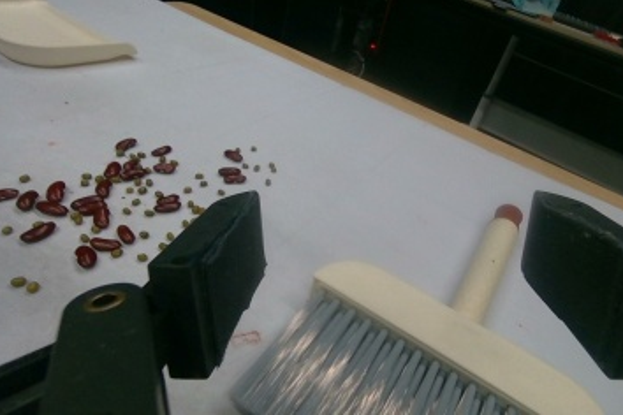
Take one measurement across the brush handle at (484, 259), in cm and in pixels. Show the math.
True size ≈ 2.1 cm
Opposite edges: (474, 255), (503, 268)
Apparent size = sqrt((503 - 474)^2 + (268 - 255)^2) = 32 px
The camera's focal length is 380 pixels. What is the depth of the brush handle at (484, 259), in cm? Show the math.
Distance from the camera = focal length * true size / apparent size = 380 * 2.1 / 32 = 24.9 cm
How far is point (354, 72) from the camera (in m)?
1.967
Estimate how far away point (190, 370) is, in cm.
6.9
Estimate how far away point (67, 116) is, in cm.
29.5
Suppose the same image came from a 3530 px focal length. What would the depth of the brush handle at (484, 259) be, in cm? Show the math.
Distance from the camera = focal length * true size / apparent size = 3530 * 2.1 / 32 = 231.7 cm
